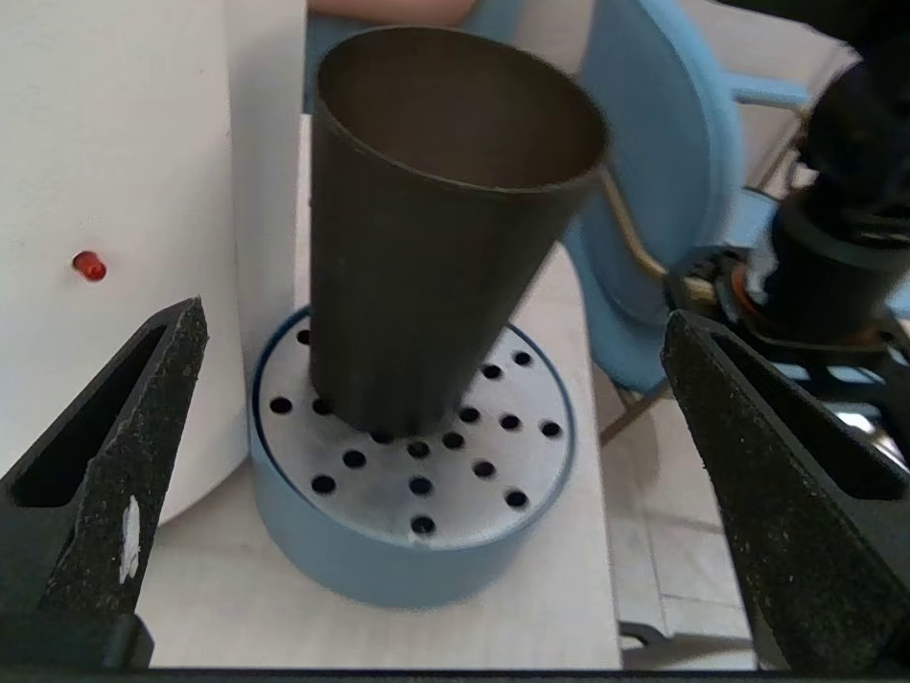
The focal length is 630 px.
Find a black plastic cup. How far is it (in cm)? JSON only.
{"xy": [460, 132], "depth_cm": 20.6}
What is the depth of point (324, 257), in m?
0.187
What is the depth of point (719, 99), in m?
0.664
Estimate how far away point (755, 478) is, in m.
0.091
